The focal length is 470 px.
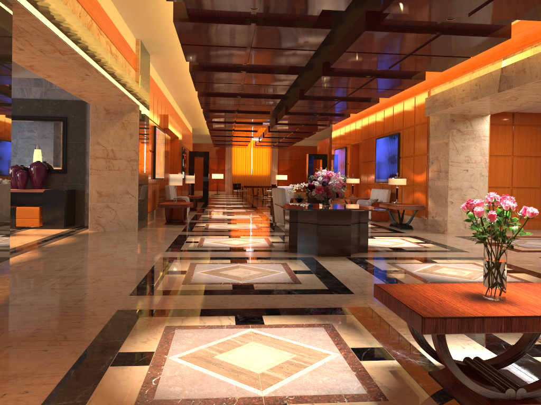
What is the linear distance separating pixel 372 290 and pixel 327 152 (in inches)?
829

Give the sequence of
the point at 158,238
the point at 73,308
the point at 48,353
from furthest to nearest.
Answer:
the point at 158,238
the point at 73,308
the point at 48,353

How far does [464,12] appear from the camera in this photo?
18.9 ft

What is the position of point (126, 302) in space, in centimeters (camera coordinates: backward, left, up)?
(-440, 136, -112)

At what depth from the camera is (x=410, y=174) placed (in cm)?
1264

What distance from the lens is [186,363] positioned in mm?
2975

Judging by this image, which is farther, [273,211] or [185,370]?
[273,211]

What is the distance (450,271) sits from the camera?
6175 mm

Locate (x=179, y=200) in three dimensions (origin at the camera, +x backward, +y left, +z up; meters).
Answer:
(-12.75, 2.48, -0.45)

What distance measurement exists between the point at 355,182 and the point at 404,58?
8177 millimetres

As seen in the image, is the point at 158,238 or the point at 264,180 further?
the point at 264,180

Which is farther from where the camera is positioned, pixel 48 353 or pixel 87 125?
pixel 87 125

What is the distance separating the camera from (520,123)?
469 inches

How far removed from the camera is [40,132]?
36.0 feet

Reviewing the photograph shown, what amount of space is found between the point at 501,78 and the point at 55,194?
9.20m

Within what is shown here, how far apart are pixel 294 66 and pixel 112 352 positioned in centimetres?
729

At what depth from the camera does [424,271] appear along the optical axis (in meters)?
6.15

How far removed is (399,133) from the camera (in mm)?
13402

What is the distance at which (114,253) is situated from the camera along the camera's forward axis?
721 cm

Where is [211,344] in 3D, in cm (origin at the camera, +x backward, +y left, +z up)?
(-333, 42, -114)

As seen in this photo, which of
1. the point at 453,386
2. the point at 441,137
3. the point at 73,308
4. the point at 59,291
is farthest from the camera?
the point at 441,137

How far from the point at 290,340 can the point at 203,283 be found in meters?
2.01

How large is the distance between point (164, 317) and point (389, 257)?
428 cm
